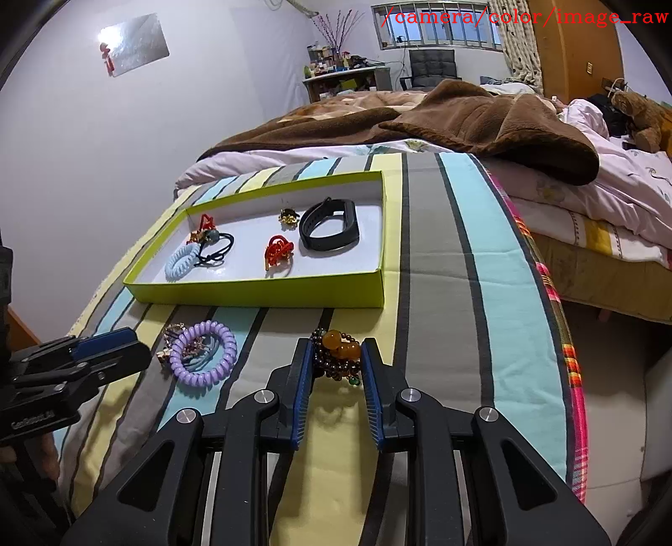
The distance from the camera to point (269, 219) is 28.9 cm.
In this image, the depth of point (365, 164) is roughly 34.9 cm.
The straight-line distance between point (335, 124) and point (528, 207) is 57.3 cm.
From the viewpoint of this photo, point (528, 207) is 38.4 cm away.
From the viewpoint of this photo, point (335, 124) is 66.8 cm away.
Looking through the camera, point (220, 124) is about 135.2 cm away.
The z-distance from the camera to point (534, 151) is 31.6 cm.
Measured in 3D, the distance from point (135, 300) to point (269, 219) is 20.0 cm.
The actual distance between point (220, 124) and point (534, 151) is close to 171.8 cm.
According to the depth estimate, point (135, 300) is 25.0 cm from the camera.
